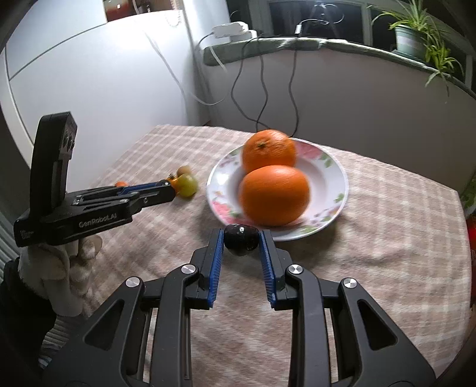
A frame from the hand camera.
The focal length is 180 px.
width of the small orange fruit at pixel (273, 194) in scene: 74mm
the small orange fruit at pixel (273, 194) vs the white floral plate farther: The white floral plate
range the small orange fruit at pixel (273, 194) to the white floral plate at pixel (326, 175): 107mm
